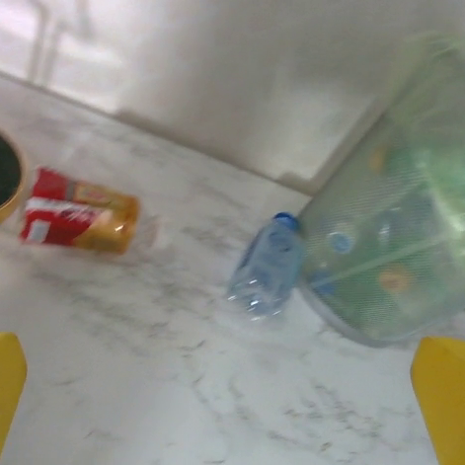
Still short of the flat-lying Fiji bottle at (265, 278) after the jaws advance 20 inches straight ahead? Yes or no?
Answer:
no
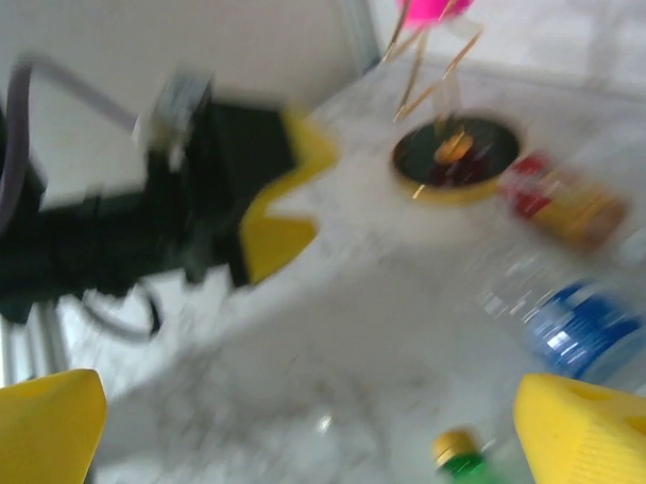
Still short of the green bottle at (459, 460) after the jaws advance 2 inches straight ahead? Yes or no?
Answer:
yes
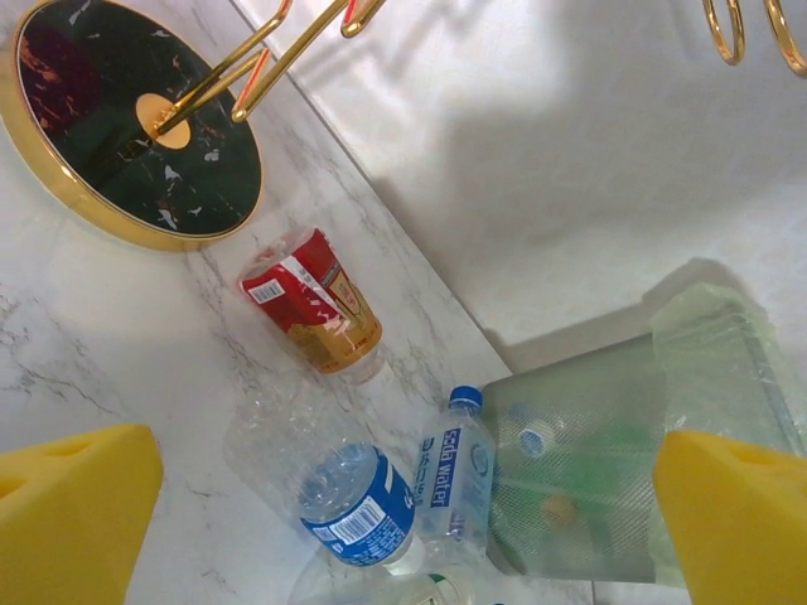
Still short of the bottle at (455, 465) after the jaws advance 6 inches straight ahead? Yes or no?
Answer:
yes
